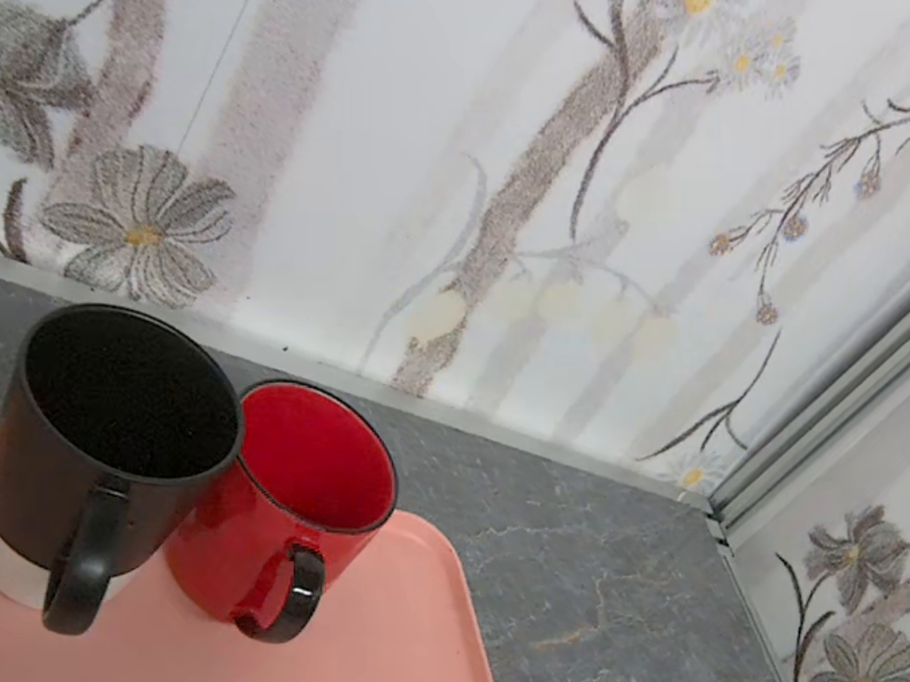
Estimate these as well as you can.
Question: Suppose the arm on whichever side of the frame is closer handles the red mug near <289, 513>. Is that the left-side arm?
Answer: yes

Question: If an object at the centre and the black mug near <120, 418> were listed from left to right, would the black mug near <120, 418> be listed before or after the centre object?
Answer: before

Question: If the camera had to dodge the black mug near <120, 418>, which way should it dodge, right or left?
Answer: right

